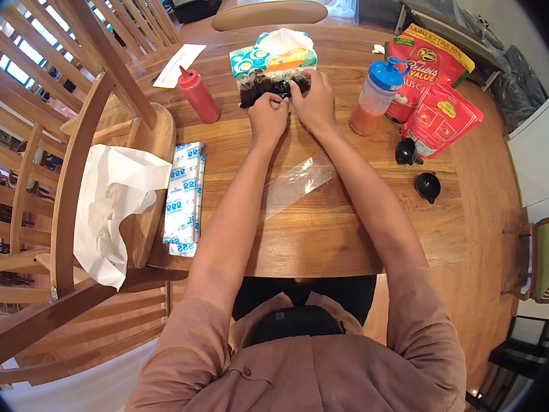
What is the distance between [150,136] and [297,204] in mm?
358

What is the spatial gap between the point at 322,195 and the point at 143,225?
361mm

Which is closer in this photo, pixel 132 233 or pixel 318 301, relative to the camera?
pixel 132 233

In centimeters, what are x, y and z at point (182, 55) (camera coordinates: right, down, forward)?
(-30.0, -50.5, 52.8)

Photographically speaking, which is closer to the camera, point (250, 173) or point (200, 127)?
point (250, 173)

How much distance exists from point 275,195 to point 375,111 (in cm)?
26.1

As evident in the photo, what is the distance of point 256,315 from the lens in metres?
0.50

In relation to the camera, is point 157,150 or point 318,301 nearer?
point 157,150

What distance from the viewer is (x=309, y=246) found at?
0.38 m

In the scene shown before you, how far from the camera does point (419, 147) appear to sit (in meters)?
0.36

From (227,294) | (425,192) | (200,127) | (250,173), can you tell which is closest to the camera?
(227,294)

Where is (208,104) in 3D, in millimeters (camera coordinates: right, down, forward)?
(-137, -216, 398)

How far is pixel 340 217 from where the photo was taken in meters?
0.39

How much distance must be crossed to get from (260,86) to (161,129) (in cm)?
24.5

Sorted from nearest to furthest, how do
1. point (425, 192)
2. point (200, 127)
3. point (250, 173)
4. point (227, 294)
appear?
point (227, 294)
point (250, 173)
point (425, 192)
point (200, 127)

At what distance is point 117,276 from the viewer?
248 mm

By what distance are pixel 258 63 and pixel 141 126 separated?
29.0cm

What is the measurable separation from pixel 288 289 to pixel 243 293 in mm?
144

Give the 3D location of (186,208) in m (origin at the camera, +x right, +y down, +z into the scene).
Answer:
(-0.169, 0.006, 0.384)

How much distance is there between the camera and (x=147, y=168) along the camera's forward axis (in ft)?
0.96

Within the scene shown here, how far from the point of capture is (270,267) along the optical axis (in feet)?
1.25

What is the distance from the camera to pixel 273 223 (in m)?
0.40

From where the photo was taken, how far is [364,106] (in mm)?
345
